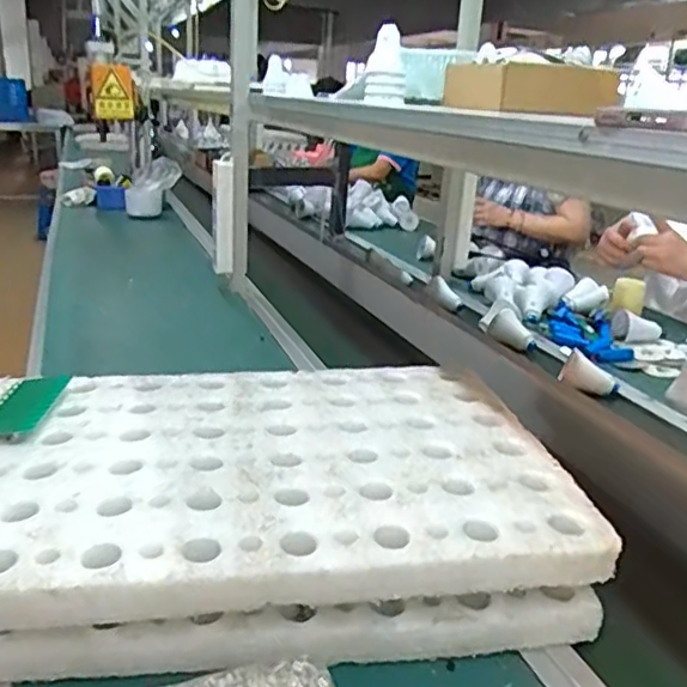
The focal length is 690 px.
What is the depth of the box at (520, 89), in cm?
112.0
